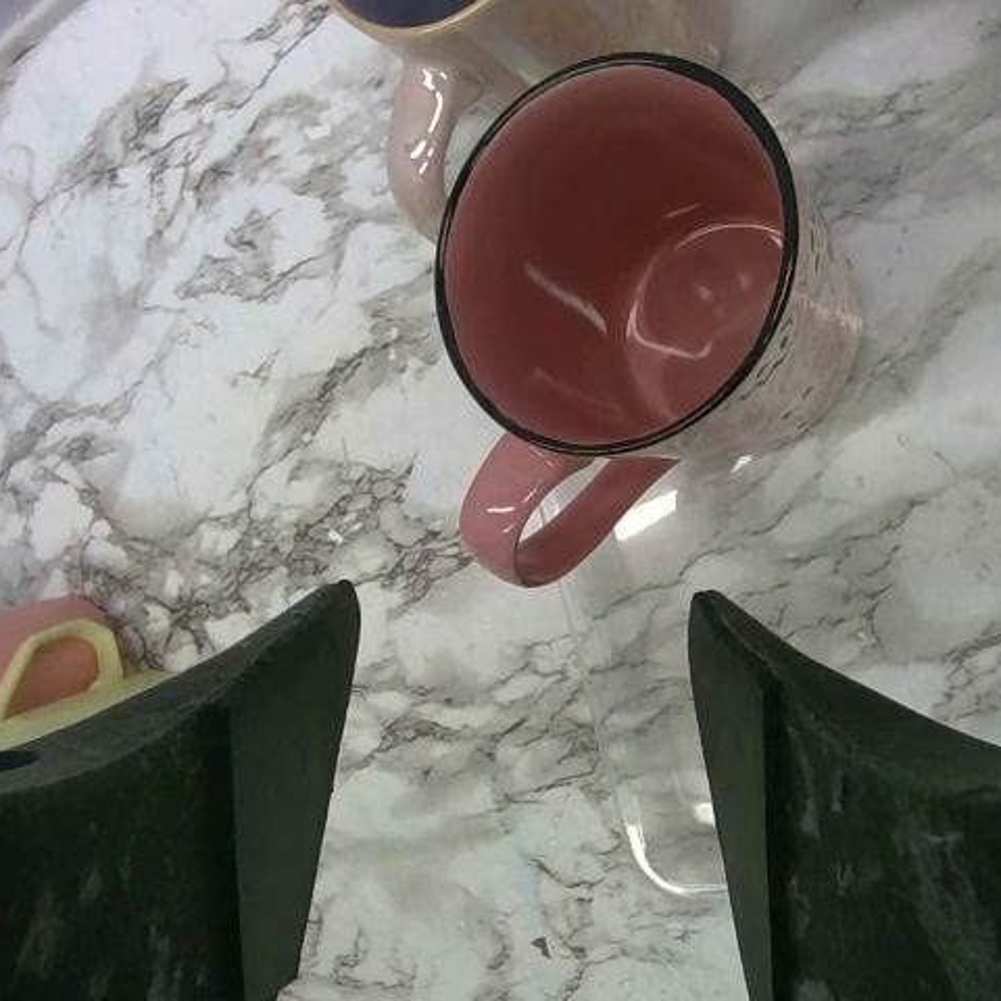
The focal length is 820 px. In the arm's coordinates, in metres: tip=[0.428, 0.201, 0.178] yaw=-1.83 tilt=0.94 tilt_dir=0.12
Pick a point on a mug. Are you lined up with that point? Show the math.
Mug: at (649, 311)
Going straight down, the gripper lands at: (740, 552)
Error right in the image: about -0.027 m
Error up in the image: about 0.085 m
Image right, in the arm's axes = (cos(yaw), sin(yaw)) = (cos(-1.83), sin(-1.83)) = (-0.256, -0.967)
Image up, in the arm's axes = (-sin(yaw), cos(yaw)) = (0.967, -0.256)
Move = error right * image right + error up * image up = -0.027 * (-0.256, -0.967) + 0.085 * (0.967, -0.256) = (0.089, 0.004) m
Target = tip + move = (0.428, 0.201) + (0.089, 0.004) = (0.517, 0.205) m
Length of the move = sqrt(0.089^2 + 0.004^2) = 0.089 m
Lined up (within 0.02 m)? 0.089 >= 0.02, so no
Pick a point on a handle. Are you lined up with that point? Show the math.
Handle: at (518, 474)
Going straight down, the gripper lands at: (740, 552)
Error right in the image: about -0.025 m
Error up in the image: about 0.027 m
Image right, in the arm's axes = (cos(yaw), sin(yaw)) = (cos(-1.83), sin(-1.83)) = (-0.256, -0.967)
Image up, in the arm's axes = (-sin(yaw), cos(yaw)) = (0.967, -0.256)
Move = error right * image right + error up * image up = -0.025 * (-0.256, -0.967) + 0.027 * (0.967, -0.256) = (0.033, 0.017) m
Target = tip + move = (0.428, 0.201) + (0.033, 0.017) = (0.461, 0.218) m
Length of the move = sqrt(0.033^2 + 0.017^2) = 0.037 m
Lined up (within 0.02 m)? 0.037 >= 0.02, so no
